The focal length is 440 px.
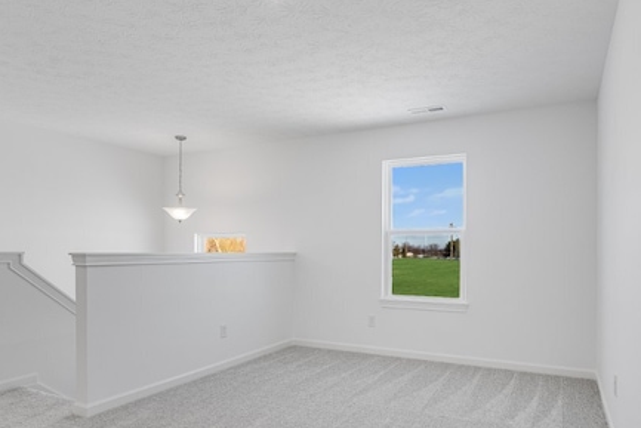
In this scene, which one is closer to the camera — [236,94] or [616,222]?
[616,222]

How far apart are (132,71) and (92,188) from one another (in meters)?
2.76

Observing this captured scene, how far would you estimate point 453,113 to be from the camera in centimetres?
442

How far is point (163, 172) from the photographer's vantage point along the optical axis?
681cm

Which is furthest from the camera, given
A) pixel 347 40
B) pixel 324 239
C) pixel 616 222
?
pixel 324 239

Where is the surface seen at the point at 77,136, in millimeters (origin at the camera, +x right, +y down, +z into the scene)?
(-2980, -928, 5760)

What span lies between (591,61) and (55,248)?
5.84 m

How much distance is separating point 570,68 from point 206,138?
411 centimetres

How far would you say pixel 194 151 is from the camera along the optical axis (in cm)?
643

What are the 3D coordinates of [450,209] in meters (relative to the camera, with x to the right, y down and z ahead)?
(1.42, -0.04, 4.65)

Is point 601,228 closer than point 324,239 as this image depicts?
Yes

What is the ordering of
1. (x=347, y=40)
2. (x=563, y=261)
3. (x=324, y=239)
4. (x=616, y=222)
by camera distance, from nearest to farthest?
(x=616, y=222) → (x=347, y=40) → (x=563, y=261) → (x=324, y=239)

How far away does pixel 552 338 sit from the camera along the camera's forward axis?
3.89 metres

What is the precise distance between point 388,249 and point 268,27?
9.19 feet

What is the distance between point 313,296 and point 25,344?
281 centimetres

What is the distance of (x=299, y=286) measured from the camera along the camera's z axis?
5.38 metres

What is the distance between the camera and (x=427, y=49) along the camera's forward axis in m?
3.10

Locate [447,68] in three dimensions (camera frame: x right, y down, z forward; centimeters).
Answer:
(99, -111, 339)

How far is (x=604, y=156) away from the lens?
3.18 meters

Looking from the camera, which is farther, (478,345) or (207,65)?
(478,345)

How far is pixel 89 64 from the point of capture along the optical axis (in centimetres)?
356

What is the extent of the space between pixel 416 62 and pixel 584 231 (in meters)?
2.19

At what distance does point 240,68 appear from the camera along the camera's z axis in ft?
11.7
